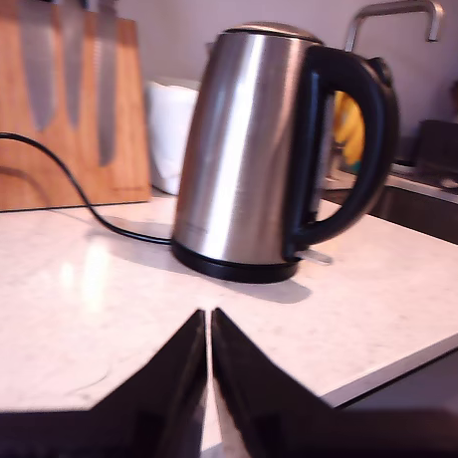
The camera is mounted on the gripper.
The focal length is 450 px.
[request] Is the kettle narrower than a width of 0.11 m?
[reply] No
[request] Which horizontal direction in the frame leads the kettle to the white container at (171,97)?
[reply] Left
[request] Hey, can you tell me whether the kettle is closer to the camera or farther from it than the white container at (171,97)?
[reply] Closer
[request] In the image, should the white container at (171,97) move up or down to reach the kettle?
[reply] Down
